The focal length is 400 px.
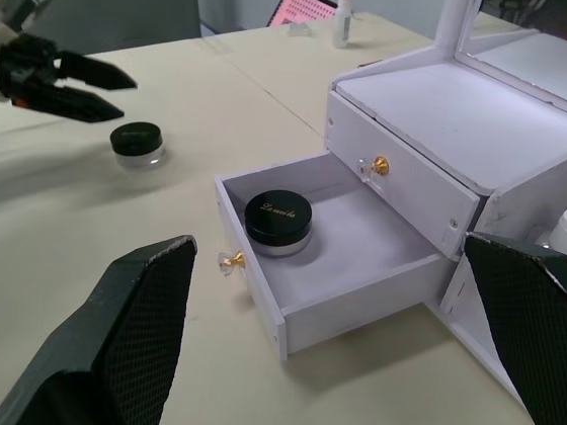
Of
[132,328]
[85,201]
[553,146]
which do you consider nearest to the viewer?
[132,328]

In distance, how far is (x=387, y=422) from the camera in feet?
0.79

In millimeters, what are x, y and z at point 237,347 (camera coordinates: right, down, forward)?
(-32, 93, 277)

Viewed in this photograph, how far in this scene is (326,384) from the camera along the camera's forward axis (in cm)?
25.9

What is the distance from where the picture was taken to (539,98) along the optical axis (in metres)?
0.30

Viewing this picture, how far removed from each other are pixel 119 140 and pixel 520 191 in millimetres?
371

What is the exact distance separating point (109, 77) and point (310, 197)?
0.823 ft

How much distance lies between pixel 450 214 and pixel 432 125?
6.6cm

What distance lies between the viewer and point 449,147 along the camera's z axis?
247 mm

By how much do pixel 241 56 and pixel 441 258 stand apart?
537 mm

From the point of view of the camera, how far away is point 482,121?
0.27 metres

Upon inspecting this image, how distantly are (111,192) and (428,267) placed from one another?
302mm

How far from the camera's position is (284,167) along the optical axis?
1.115ft

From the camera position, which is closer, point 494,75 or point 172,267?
point 172,267

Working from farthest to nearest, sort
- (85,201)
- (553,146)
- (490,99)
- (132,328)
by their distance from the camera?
(85,201) > (490,99) > (553,146) > (132,328)

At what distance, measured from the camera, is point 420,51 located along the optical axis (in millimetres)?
341

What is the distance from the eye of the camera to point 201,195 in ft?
1.30

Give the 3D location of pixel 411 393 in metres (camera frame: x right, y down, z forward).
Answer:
(0.082, 0.116, 0.255)

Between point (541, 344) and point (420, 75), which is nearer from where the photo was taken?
point (541, 344)

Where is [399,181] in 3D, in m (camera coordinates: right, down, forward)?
(0.079, -0.021, 0.270)

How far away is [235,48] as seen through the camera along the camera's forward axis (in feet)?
2.30

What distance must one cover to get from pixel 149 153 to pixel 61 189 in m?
0.09

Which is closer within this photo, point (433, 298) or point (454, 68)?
point (433, 298)
